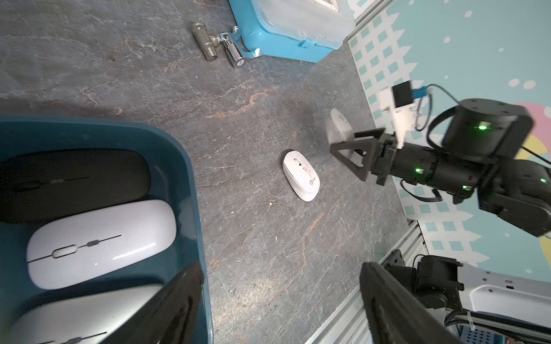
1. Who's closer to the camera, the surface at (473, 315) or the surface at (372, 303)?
The surface at (372, 303)
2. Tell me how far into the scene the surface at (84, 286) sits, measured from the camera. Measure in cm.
18.4 cm
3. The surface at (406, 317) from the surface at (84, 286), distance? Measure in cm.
26.5 cm
